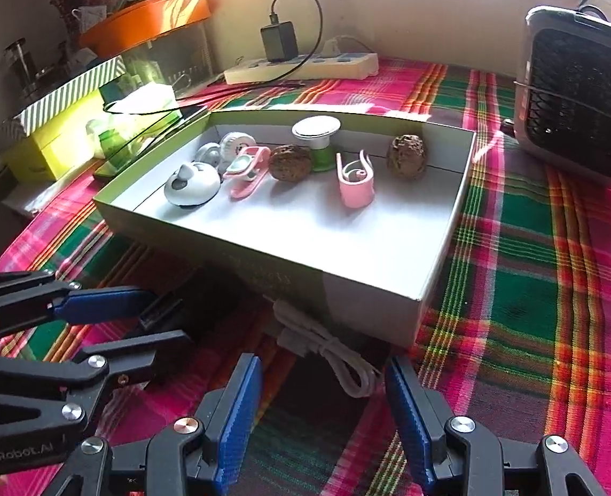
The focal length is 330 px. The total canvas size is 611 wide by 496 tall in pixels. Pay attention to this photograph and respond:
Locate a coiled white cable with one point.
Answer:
[323,343]

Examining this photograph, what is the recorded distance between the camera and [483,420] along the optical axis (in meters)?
0.10

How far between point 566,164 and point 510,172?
0.05m

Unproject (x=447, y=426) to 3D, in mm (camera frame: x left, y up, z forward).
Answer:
(-37, -46, 70)

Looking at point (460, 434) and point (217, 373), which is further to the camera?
point (217, 373)

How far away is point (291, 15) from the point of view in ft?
1.62

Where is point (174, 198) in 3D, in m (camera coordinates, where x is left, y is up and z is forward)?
(0.095, 0.038, 0.226)

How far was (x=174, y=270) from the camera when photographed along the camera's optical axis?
0.628 feet

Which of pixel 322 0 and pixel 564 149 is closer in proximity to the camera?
pixel 564 149

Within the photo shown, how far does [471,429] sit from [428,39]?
0.55 m

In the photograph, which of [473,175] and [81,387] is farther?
[473,175]

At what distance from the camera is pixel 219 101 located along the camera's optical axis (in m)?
0.44

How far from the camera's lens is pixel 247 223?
0.21 m

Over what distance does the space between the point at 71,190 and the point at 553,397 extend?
50.5 cm

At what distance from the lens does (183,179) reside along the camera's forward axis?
229 millimetres

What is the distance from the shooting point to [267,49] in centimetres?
45.9

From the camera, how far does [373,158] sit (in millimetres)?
236

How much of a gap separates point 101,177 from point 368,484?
0.39m
